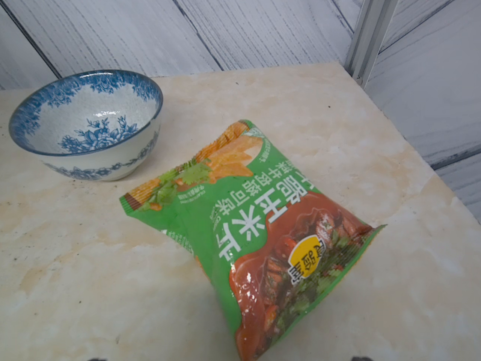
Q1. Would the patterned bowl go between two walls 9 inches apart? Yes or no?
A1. yes

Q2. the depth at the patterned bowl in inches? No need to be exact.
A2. Roughly 10 inches from the viewpoint.

